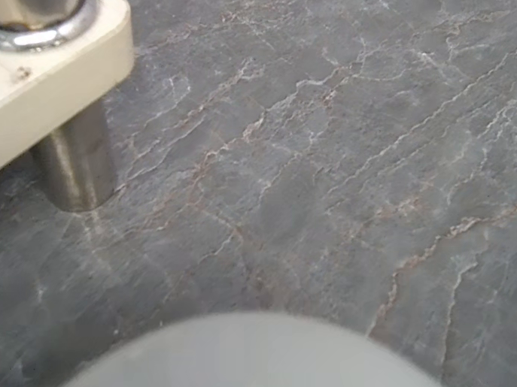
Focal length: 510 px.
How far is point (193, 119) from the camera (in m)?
0.200
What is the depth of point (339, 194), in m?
0.185
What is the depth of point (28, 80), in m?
0.112
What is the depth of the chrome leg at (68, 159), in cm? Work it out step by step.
True size: about 2.1 cm
Edges: (39, 166), (110, 151)
Size in pixels = sqrt((110 - 39)^2 + (166 - 151)^2) = 73 px
Distance from the camera = focal length * true size / size in pixels = 510 * 2.1 / 73 = 14.7 cm
